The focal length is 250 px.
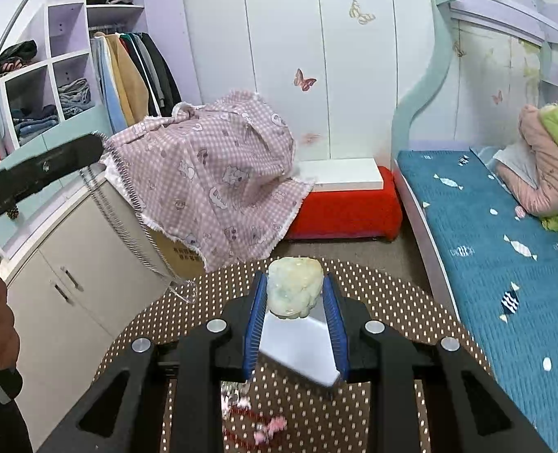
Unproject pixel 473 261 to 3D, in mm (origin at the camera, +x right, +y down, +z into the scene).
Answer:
(635, 123, 642)

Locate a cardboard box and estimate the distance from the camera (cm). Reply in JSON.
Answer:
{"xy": [182, 255], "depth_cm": 111.7}

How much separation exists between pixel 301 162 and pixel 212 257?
86.5cm

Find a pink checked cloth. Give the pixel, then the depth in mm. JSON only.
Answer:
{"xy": [212, 171], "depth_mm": 862}

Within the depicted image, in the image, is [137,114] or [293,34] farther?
[293,34]

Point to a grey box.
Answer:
(298, 343)

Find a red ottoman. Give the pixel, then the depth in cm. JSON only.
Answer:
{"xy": [347, 210], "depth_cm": 126.4}

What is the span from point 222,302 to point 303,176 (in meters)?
1.06

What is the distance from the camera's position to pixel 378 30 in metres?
0.94

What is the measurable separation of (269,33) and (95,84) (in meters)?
0.92

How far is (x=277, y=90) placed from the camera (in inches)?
50.02

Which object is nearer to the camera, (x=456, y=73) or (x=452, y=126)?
(x=456, y=73)

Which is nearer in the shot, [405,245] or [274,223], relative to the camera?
[274,223]

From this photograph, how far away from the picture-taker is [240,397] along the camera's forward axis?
0.822ft

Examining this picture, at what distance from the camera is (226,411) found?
233mm

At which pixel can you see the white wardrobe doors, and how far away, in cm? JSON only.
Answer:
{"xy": [278, 32], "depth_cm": 105.4}

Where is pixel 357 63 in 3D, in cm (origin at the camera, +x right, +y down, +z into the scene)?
(40.9, -86.5, 109.5)

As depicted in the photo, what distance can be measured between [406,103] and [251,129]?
2.844 ft

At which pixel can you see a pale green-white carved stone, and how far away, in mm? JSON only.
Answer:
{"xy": [294, 290], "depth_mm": 117}

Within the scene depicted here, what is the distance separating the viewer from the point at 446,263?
688 millimetres

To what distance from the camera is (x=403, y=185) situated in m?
1.17

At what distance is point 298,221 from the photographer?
1.35 metres

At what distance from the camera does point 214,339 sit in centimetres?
7.3
